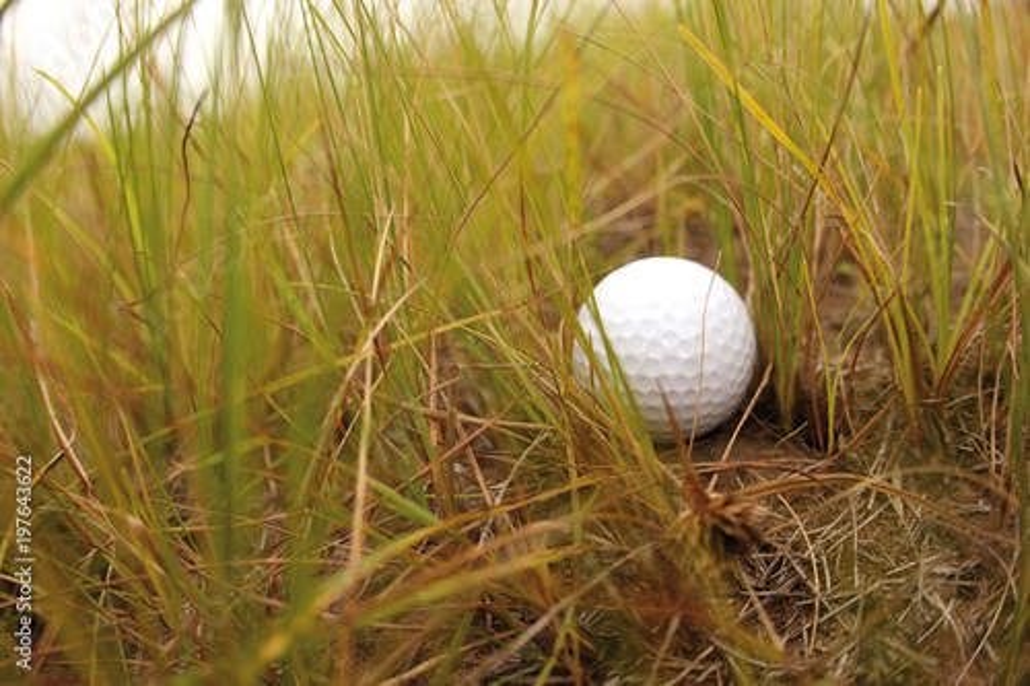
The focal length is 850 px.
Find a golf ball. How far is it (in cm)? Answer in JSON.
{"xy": [670, 343], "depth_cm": 19.5}
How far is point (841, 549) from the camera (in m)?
0.167
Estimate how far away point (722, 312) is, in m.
0.196
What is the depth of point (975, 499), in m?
0.171
